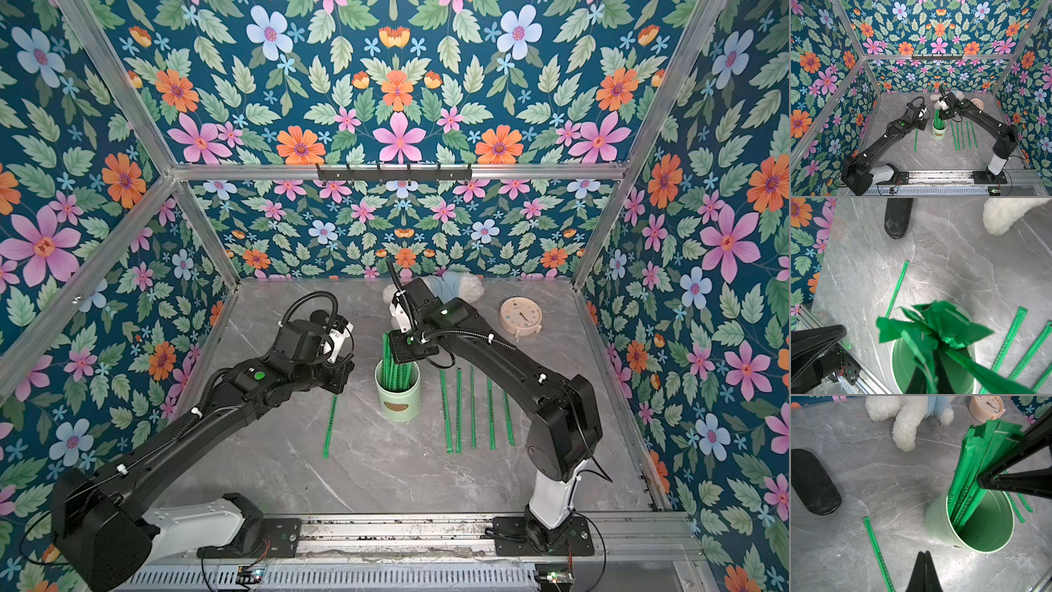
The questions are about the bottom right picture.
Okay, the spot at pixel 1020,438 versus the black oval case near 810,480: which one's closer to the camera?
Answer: It looks like the spot at pixel 1020,438 is nearer.
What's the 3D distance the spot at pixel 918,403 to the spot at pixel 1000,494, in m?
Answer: Looks like 0.289 metres.
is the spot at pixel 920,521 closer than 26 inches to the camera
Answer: Yes
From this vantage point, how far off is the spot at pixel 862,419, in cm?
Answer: Roughly 34.9 centimetres from the viewpoint.
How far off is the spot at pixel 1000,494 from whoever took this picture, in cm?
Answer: 16.5 centimetres from the camera.
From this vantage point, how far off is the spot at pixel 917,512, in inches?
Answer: Somewhere near 11.4 inches.
